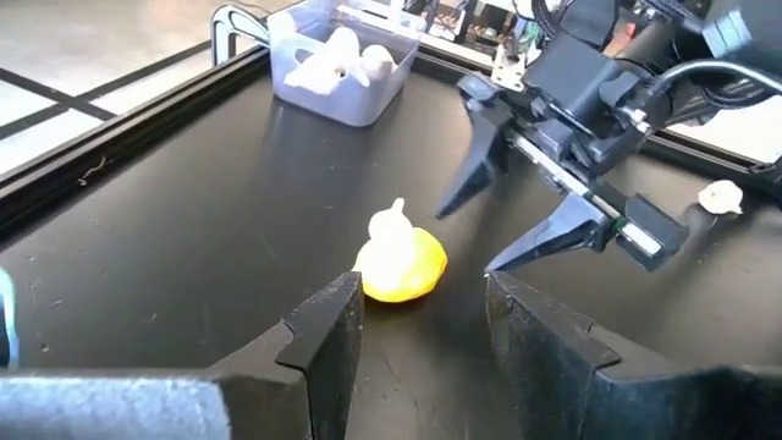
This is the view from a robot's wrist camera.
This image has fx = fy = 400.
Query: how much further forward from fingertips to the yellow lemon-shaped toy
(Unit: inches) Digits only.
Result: 5.6
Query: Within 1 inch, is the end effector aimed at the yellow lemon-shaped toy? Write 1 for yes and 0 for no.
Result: 0
